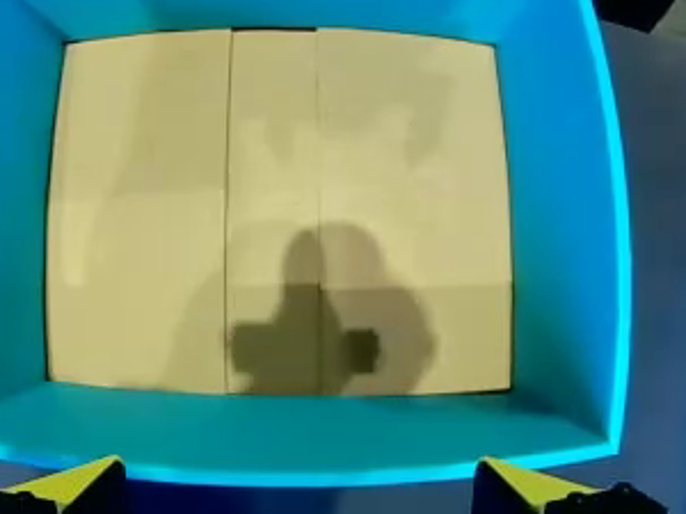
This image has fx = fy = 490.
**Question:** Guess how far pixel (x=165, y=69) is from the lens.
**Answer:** ~336 millimeters.

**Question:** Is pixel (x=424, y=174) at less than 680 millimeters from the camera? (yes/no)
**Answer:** Yes.

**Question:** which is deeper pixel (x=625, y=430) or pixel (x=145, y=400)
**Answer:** Pixel (x=625, y=430).

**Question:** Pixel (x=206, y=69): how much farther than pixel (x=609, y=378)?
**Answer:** ~120 millimeters.

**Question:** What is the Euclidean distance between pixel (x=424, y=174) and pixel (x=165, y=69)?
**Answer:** ~213 millimeters.

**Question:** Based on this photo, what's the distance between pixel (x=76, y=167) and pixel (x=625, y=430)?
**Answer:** ~511 millimeters.

